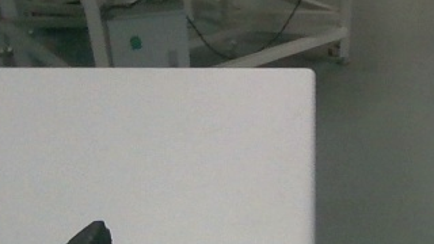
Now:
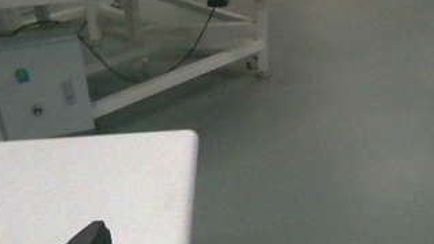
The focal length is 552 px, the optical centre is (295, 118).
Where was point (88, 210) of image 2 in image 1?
[236, 117]
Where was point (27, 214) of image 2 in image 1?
[190, 116]
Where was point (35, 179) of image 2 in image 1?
[192, 95]
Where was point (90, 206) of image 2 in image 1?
[237, 114]
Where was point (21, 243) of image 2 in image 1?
[189, 133]
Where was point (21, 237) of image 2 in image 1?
[188, 130]
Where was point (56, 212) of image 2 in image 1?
[212, 116]
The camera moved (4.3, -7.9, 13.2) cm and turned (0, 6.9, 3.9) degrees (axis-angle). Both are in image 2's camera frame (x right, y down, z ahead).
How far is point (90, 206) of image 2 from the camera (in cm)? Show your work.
In image 1: (237, 114)
Lens distortion: small
Corrected for the turn = (237, 114) rotated by (0, -6.9, -3.9) degrees = (169, 120)
Disparity in y = 120 - 206 = -86 px
Pixels from centre = 120 - 118 = 2 px
Depth = (focal length · move down - pixels from centre · move ahead) / disparity = (552 · (-7.9) - 2 · 13.2) / (-86) = (-4360.8 - 26.4) / (-86) = -4387.2 / (-86) = 51.0 cm
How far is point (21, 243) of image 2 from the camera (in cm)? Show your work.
In image 1: (189, 133)
Lens distortion: small
Corrected for the turn = (189, 133) rotated by (0, -6.9, -3.9) degrees = (119, 143)
Disparity in y = 143 - 243 = -100 px
Pixels from centre = 143 - 118 = 25 px
Depth = (focal length · move down - pixels from centre · move ahead) / disparity = (552 · (-7.9) - 25 · 13.2) / (-100) = (-4360.8 - 330) / (-100) = -4690.8 / (-100) = 46.9 cm
